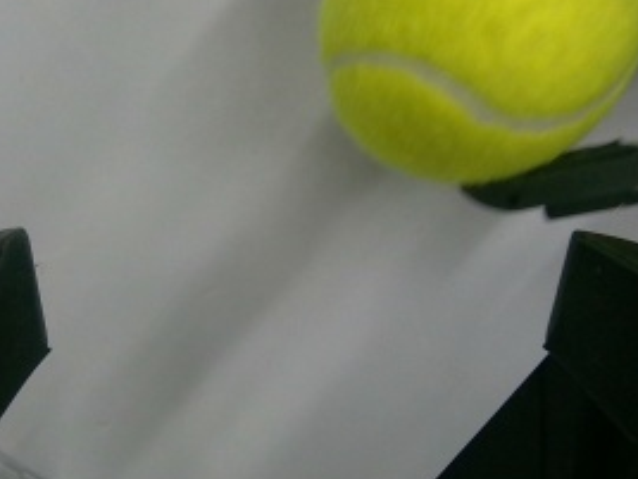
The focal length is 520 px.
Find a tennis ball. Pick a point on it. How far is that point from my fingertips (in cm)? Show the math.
Where the fingertips would meet: pixel (296, 256), depth ~ 10.8 cm
Tennis ball: pixel (479, 77), depth ~ 9.2 cm
Ahead = object depth - fingertip depth = 9.2 - 10.8 = -1.6 cm
Right of the fingertips ~ 3.2 cm
Down from the fingertips ~ -3.2 cm
Distance = sqrt(ahead**2 + right**2 + down**2) = sqrt((-1.6)**2 + 3.2**2 + (-3.2)**2) = 4.8 cm
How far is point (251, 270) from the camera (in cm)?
18.2
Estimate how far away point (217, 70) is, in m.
0.168
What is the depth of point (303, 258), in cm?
18.2
